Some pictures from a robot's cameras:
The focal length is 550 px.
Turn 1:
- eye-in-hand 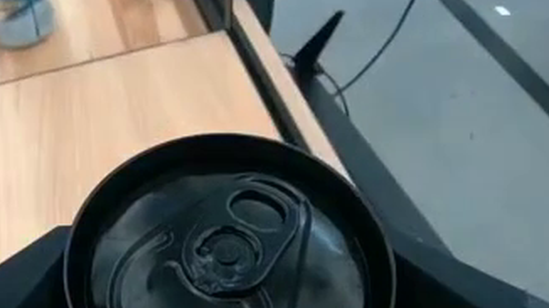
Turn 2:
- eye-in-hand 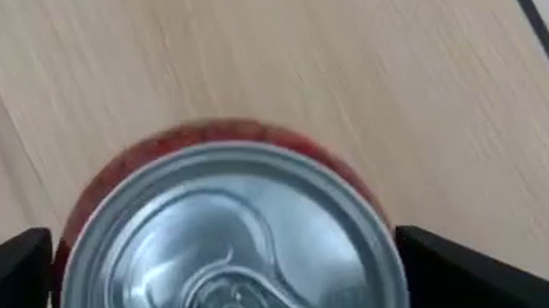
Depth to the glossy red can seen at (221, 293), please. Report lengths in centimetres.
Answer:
8.1
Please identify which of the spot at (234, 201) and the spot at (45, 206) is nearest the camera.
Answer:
spot at (234, 201)
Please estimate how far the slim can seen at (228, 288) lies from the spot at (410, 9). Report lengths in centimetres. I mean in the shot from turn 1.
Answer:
184.4
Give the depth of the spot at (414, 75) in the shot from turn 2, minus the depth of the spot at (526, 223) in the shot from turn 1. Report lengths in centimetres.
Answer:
-112.8
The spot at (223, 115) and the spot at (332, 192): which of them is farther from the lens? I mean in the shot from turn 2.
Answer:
spot at (223, 115)
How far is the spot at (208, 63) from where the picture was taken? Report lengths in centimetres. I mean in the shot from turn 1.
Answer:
35.1
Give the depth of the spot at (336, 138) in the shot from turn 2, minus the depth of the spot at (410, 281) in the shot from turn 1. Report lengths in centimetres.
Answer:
12.2
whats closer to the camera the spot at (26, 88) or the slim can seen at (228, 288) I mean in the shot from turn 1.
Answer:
slim can seen at (228, 288)
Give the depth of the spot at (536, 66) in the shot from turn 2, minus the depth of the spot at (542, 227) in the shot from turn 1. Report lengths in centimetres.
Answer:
-111.8
